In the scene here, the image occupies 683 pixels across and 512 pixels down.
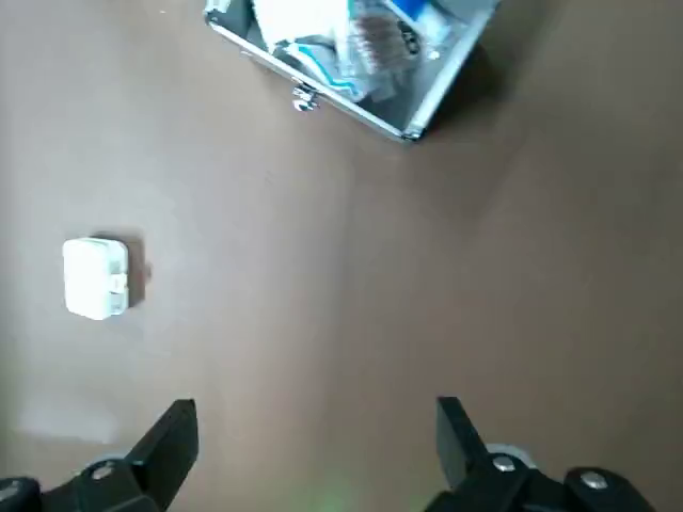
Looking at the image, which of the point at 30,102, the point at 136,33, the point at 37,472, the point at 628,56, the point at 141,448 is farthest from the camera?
the point at 37,472

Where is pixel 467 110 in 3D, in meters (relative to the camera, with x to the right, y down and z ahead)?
(0.156, -0.184, 0.512)

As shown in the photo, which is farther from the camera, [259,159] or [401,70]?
[259,159]

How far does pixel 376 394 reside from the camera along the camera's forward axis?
0.608 metres

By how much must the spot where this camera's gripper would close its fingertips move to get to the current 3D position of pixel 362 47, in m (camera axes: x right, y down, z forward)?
(0.030, -0.286, 0.297)

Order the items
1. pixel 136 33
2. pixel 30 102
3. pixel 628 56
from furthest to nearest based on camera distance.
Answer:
pixel 30 102
pixel 136 33
pixel 628 56

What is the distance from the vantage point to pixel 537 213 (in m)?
0.530

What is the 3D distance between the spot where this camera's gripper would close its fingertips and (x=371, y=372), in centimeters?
46.3

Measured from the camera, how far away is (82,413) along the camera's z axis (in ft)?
2.206

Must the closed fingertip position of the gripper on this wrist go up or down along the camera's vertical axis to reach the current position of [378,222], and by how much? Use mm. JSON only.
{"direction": "up", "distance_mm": 102}

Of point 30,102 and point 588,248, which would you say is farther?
point 30,102

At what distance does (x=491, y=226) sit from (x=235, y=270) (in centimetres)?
35.7

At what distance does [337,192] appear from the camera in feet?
1.810

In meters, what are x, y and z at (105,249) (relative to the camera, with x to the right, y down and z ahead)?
(-0.331, -0.012, 0.573)

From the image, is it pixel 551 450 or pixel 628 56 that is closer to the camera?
pixel 628 56

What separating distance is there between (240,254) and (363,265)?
174 mm

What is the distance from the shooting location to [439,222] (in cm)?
54.6

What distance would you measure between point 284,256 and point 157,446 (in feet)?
1.549

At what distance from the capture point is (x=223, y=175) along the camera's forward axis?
563mm

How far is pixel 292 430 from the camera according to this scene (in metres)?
0.636

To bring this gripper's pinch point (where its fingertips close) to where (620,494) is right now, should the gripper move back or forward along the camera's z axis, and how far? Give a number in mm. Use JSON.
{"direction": "back", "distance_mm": 71}

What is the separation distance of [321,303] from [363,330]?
7.0 centimetres

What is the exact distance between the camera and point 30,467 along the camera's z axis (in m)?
0.707

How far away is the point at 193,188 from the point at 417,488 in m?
0.559

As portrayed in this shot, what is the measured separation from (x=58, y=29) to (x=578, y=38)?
660 mm

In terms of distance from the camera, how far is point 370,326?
58.7cm

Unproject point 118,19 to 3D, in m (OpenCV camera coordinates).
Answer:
(-0.292, -0.311, 0.534)
